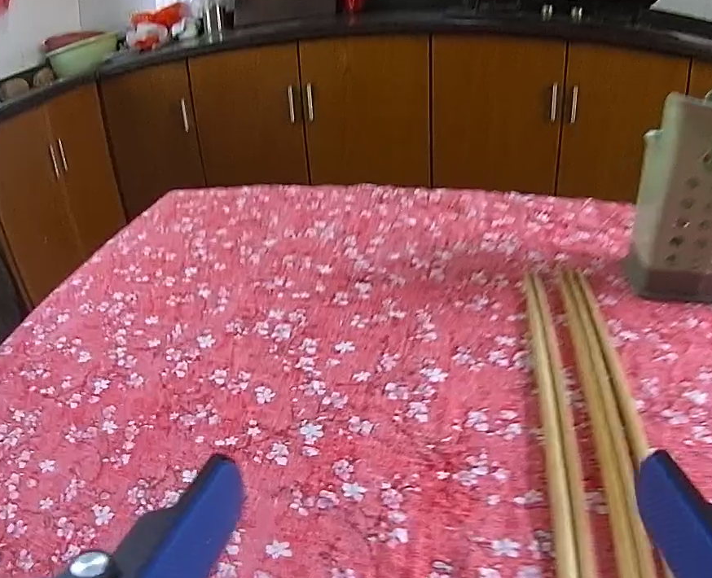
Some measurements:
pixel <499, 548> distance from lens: 0.170 metres
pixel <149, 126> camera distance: 1.548 metres
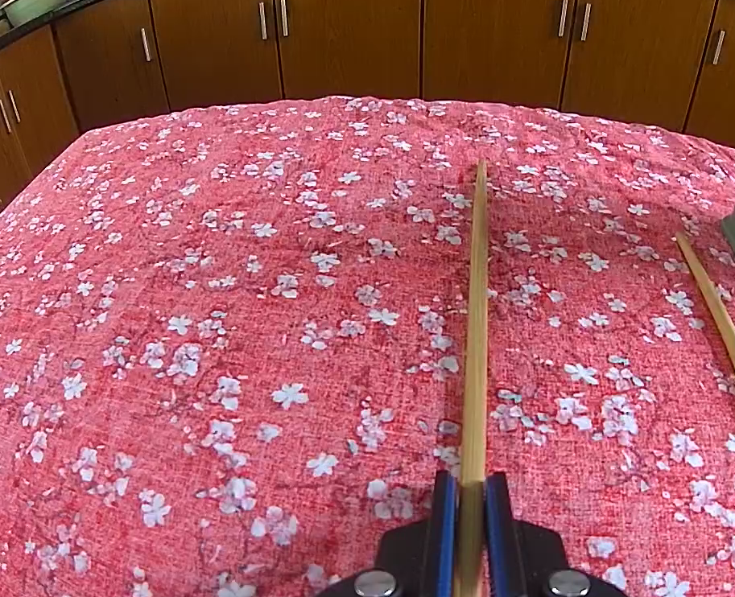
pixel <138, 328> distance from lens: 0.180 metres
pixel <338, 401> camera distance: 0.147 metres
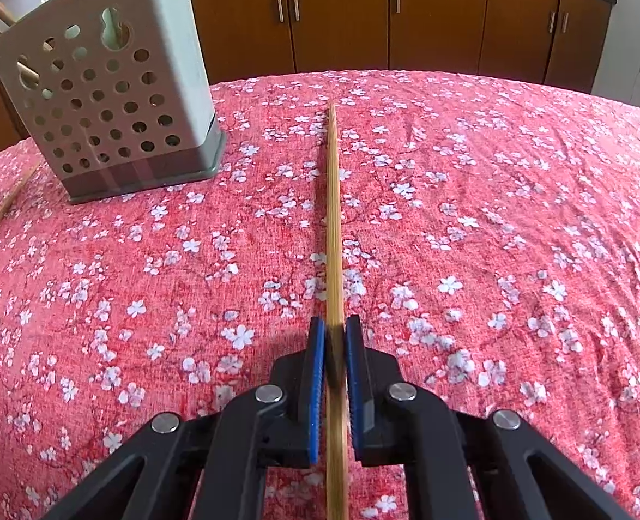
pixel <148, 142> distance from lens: 0.179 metres
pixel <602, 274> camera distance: 0.132 metres
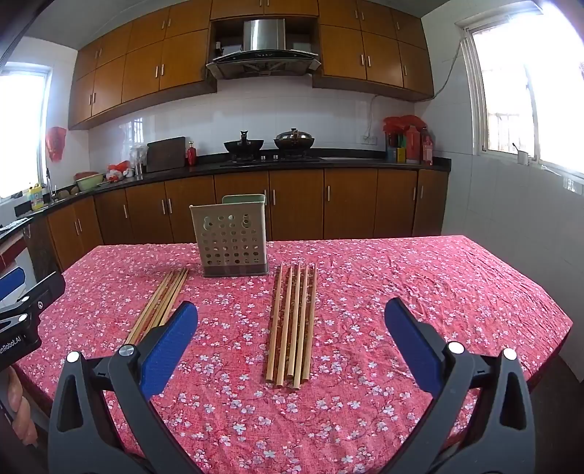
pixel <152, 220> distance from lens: 1.464 metres
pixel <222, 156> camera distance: 1.876 metres
